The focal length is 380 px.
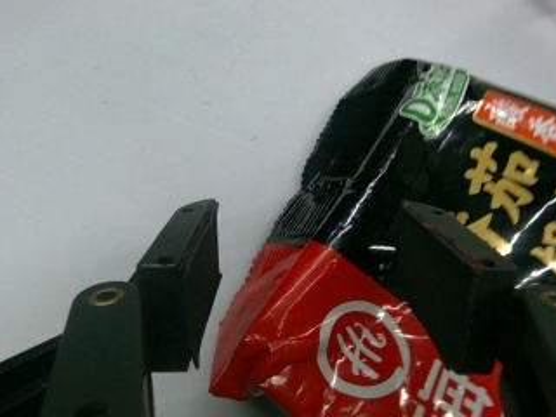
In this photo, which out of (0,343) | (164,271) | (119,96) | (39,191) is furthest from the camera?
(119,96)

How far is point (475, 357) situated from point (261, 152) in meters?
0.124

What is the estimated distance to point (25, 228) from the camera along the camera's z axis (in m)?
0.165

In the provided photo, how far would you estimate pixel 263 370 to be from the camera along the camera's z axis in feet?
0.322

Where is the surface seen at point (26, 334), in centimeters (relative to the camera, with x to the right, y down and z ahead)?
(-9.8, 4.9, 14.5)

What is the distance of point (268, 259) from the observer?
4.89 inches

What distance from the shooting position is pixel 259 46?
0.665 ft

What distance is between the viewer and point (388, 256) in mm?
106

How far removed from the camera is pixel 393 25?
202 millimetres

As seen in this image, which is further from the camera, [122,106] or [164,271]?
[122,106]

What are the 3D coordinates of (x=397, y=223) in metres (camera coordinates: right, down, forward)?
(0.037, 0.005, 0.117)

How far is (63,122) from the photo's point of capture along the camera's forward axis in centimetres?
19.0

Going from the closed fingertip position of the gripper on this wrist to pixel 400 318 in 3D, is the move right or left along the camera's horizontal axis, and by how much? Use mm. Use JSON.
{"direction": "right", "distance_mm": 25}

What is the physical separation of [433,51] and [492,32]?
33mm

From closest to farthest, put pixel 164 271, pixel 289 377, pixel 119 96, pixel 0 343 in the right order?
pixel 164 271, pixel 289 377, pixel 0 343, pixel 119 96

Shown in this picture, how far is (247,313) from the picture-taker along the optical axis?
0.342 ft

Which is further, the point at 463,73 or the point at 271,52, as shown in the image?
the point at 271,52

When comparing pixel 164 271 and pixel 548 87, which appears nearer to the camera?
pixel 164 271

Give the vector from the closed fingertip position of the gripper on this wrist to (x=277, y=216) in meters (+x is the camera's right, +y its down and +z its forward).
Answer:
(-0.008, -0.004, 0.045)

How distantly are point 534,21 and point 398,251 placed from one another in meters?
0.177

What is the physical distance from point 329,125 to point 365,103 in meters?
0.019

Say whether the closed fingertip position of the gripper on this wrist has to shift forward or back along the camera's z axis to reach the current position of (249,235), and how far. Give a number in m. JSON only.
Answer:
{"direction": "forward", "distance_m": 0.043}

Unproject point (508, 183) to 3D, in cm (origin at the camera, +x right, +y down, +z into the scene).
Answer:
(8.1, -0.9, 13.3)

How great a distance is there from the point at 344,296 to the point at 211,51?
0.155 m

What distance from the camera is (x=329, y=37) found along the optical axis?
0.202 m

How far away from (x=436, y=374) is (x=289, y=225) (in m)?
0.064

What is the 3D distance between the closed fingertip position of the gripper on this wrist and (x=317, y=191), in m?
0.028
